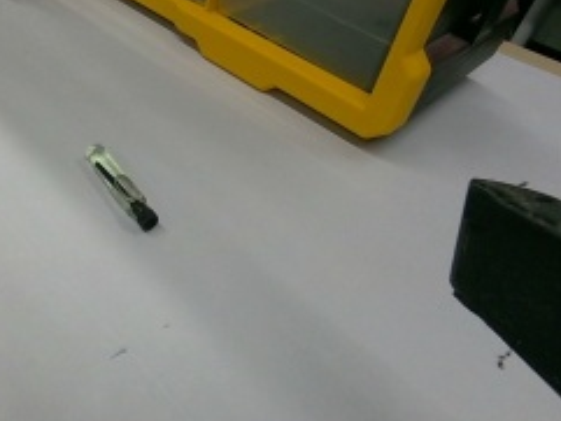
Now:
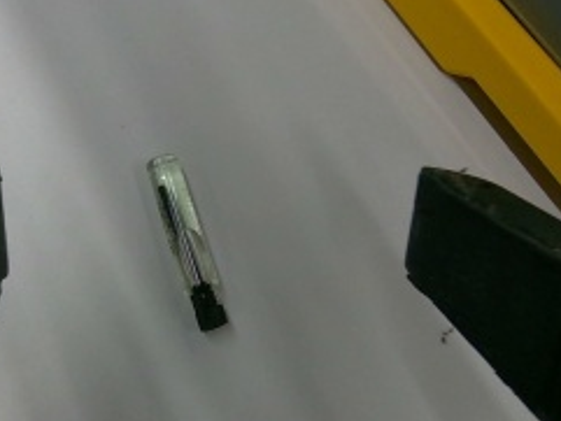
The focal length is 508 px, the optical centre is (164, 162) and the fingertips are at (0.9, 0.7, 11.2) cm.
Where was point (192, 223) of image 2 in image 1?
[120, 171]
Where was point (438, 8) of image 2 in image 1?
[244, 55]
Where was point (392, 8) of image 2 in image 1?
[221, 67]
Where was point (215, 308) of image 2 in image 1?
[149, 212]
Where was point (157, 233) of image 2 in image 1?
[100, 187]
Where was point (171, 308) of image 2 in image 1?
[118, 225]
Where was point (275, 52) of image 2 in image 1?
[154, 95]
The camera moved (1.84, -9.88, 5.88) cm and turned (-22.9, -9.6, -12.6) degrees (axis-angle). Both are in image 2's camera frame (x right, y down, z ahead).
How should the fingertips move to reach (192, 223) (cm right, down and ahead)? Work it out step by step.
Same point in image 1: (120, 171)
Lens distortion: small
Corrected for the turn = (120, 171) rotated by (22.9, 9.6, 12.6) degrees = (229, -42)
Parallax in y = -42 - 223 = -265 px
Pixels from centre = -42 - 162 = -204 px
Depth = (focal length * move down - pixels from centre * move ahead) / parallax = (508 * (-9.88) - (-204) * 5.88) / (-265) = (-5019.04 - (-1199.52)) / (-265) = -3819.52 / (-265) = 14.4 cm
Right of the camera = (x - centre x) * depth / focal length = (192 - 164) * 14.4 / 508 = 0.8 cm
Down from the camera = (y - centre y) * depth / focal length = (223 - 162) * 14.4 / 508 = 1.7 cm
Offset = (right, down, depth) - fingertips = (0.8, 1.7, 14.4) - (0.9, 0.7, 11.2) = (-0.1, 1.0, 3.2) cm
Between the fingers? no
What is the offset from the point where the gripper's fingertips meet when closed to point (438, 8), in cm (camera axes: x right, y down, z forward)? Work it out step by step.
Same point in image 1: (244, 55)
Lens distortion: small
Corrected for the turn = (244, 55) rotated by (22.9, 9.6, 12.6) degrees = (412, -164)
Parallax in y = -164 - 8 = -172 px
Pixels from centre = -164 - 162 = -326 px
Depth = (focal length * move down - pixels from centre * move ahead) / parallax = (508 * (-9.88) - (-326) * 5.88) / (-172) = (-5019.04 - (-1916.88)) / (-172) = -3102.16 / (-172) = 18.0 cm
Right of the camera = (x - centre x) * depth / focal length = (438 - 164) * 18.0 / 508 = 9.7 cm
Down from the camera = (y - centre y) * depth / focal length = (8 - 162) * 18.0 / 508 = -5.5 cm
Offset = (right, down, depth) - fingertips = (9.7, -5.5, 18.0) - (0.9, 0.7, 11.2) = (8.8, -6.2, 6.8) cm
Between the fingers? no
